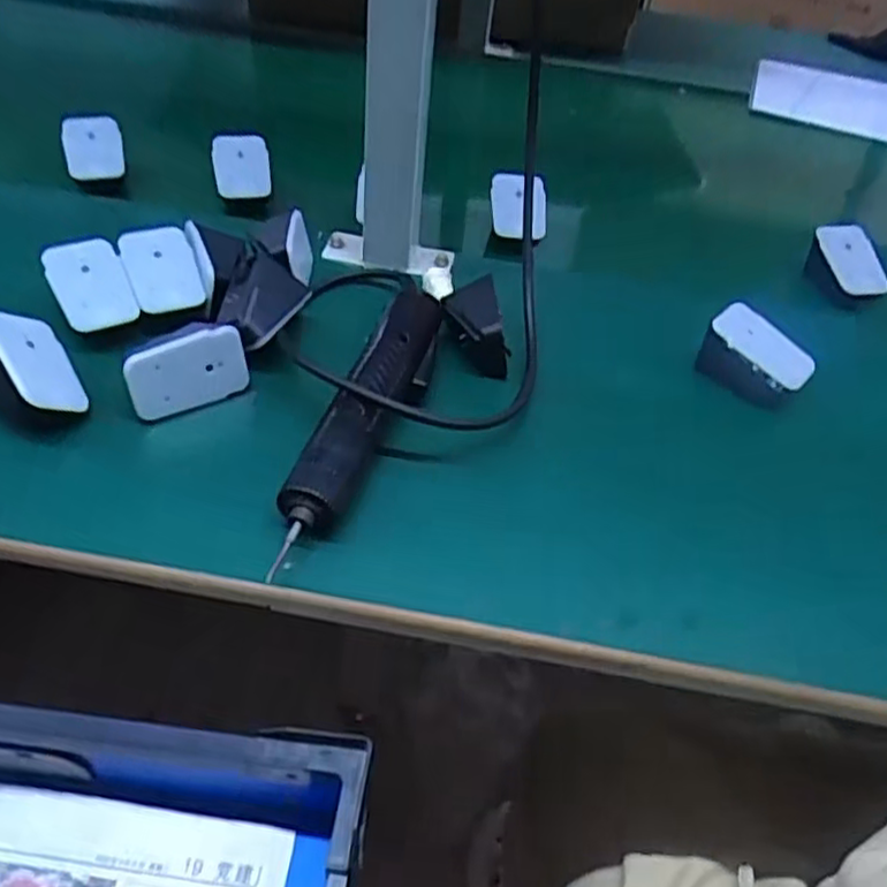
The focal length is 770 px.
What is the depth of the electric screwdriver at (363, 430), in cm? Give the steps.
Edges: (431, 297), (266, 582)
Actual span across the view ≈ 19.3 cm
Span in pixels = √((431 - 266)² + (582 - 297)²) = 329 px
Distance = focal length × actual span / span in pixels = 770 × 19.3 / 329 = 45.2 cm
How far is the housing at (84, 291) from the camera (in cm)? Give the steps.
Edges: (71, 242), (106, 329)
Actual span across the view ≈ 6.2 cm
Span in pixels = √((106 - 71)² + (329 - 242)²) = 94 px
Distance = focal length × actual span / span in pixels = 770 × 6.2 / 94 = 50.8 cm
